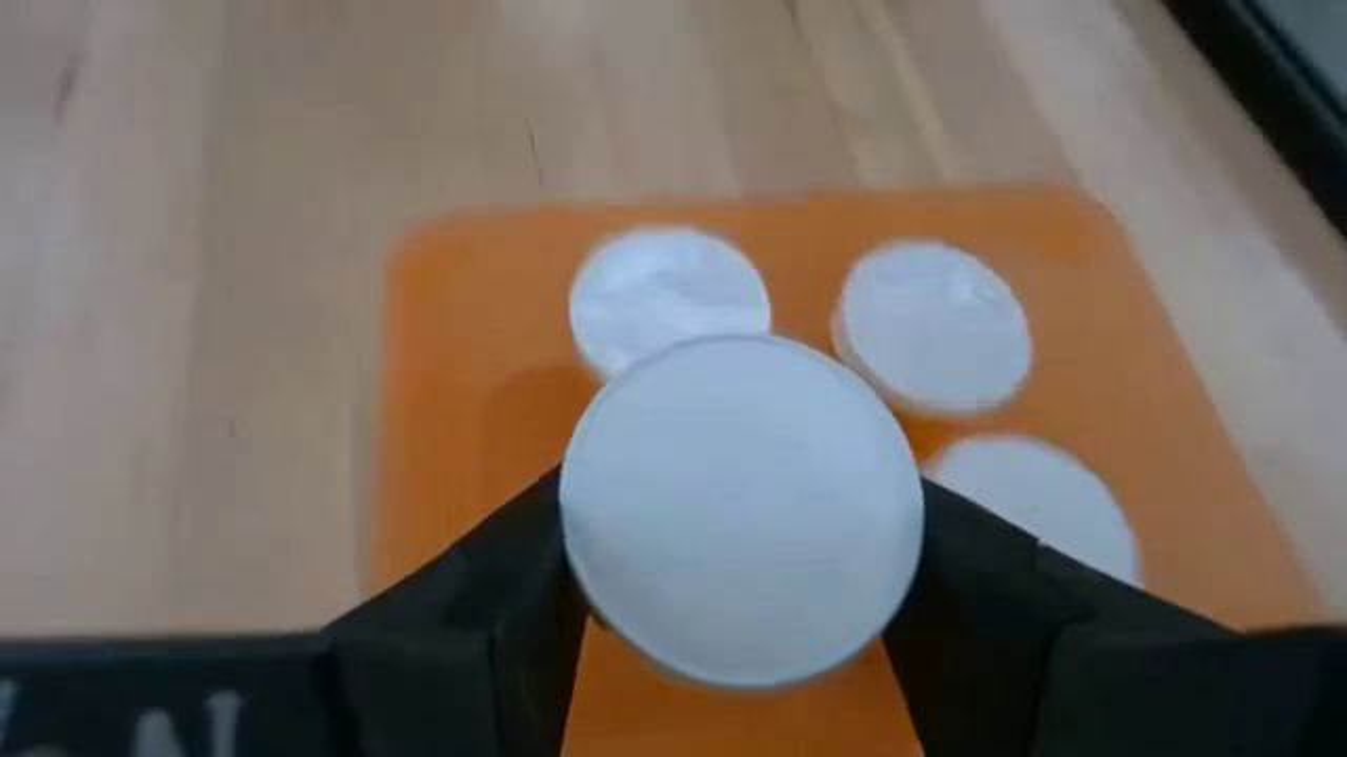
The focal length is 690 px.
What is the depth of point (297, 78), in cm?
25.8
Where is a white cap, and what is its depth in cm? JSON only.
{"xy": [741, 482], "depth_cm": 9.1}
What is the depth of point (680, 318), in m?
0.160
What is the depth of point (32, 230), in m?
0.217
